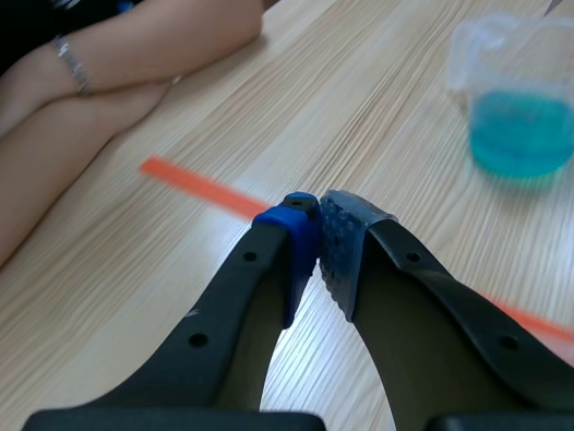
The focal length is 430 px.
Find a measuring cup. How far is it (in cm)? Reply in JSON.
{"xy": [535, 99], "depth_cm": 29.1}
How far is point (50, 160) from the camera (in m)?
0.34
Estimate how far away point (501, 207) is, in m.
0.31
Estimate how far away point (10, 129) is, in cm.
34.7
